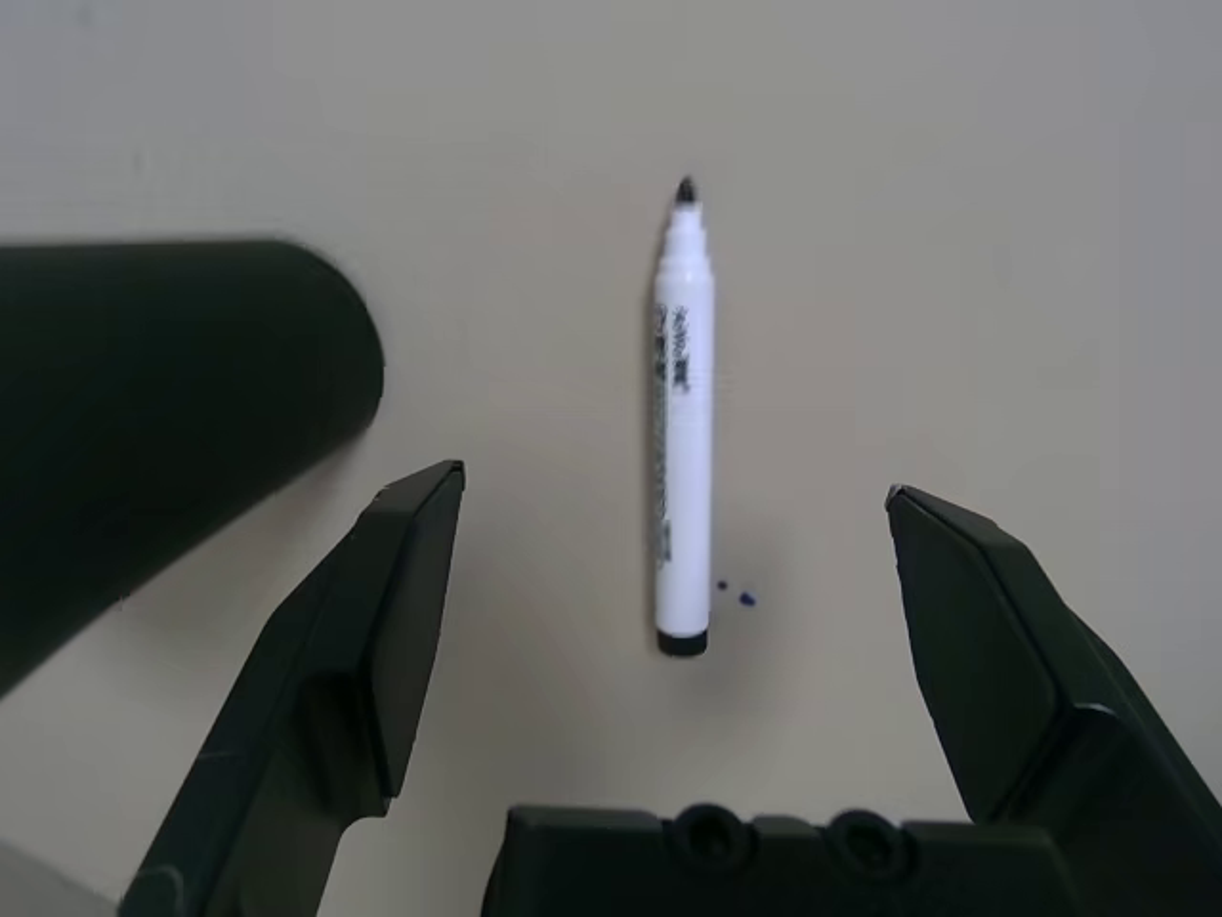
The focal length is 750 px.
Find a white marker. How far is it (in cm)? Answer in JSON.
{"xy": [684, 276], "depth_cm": 16.8}
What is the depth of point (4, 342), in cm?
10.3
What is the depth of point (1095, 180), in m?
0.150
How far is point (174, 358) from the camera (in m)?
0.129
